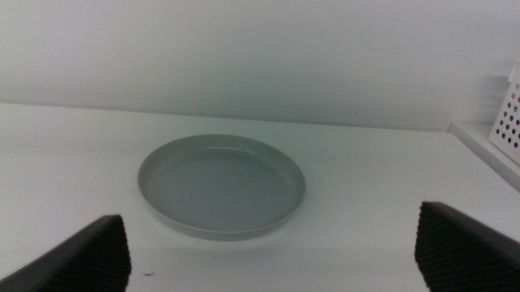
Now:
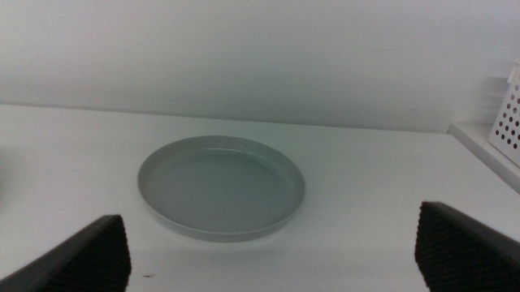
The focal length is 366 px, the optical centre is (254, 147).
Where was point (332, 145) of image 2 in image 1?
[333, 144]
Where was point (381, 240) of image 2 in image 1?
[381, 239]
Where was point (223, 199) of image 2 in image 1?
[223, 198]
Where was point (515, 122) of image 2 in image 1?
[516, 120]
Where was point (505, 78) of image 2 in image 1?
[506, 77]
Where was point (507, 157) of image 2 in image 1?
[508, 156]
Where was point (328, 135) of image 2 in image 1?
[329, 134]
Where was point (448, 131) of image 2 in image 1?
[448, 130]
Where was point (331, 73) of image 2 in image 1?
[332, 72]
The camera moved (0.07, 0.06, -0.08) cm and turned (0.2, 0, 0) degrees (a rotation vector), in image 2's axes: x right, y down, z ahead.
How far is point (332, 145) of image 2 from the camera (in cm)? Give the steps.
Same point in image 1: (333, 144)
Lens distortion: small
Corrected for the turn = (333, 144) rotated by (-0.2, 0, 0) degrees = (333, 145)
Shift in x = 333 - 332 = 1 px, too small to triangulate
Depth by eye ≈ 55.9 cm
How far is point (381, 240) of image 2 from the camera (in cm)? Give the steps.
Same point in image 1: (381, 239)
Lens distortion: small
Corrected for the turn = (381, 239) rotated by (-0.2, 0, 0) degrees = (381, 240)
Shift in x = 381 - 381 = 0 px, too small to triangulate
Depth by eye ≈ 38.7 cm
